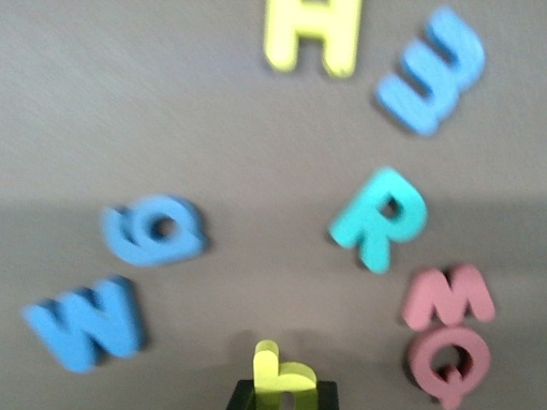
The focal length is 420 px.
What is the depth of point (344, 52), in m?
0.141
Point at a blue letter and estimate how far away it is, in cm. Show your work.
Pixel: (363, 224)
Opposite edges: (361, 244), (412, 185)
Size in the image = √((412 - 361)² + (244 - 185)²) = 78 px
Actual size ≈ 2.9 cm
Distance from the camera = focal length × actual size / size in the image = 420 × 2.9 / 78 = 15.6 cm
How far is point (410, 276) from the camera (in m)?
0.171
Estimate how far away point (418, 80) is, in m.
0.148
